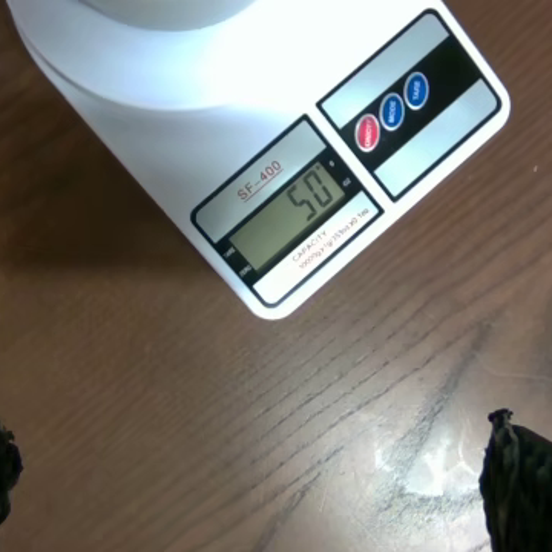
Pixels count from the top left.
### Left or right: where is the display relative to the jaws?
I'd say right.

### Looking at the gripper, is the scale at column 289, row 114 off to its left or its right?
That's right.

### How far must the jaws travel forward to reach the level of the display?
Close to 136 mm.

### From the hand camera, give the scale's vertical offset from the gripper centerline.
A correction of 41 mm up.

